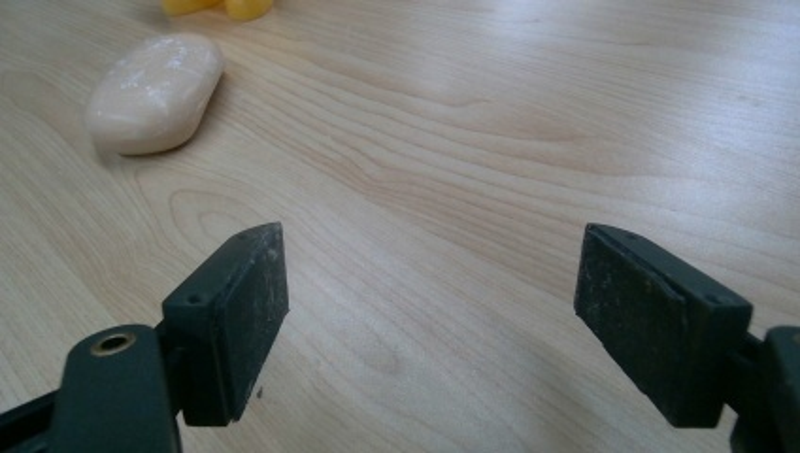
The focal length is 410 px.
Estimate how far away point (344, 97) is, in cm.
21.6
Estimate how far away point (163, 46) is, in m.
0.212
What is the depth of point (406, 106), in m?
0.206
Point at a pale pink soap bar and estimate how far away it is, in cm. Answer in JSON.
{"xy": [148, 100], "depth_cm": 18.3}
